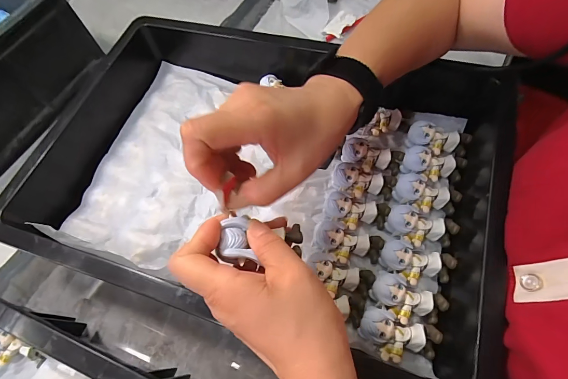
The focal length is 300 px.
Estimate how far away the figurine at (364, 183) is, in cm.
31.2
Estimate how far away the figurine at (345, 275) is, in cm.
27.9
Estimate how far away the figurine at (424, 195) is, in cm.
30.1
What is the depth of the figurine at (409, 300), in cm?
26.5
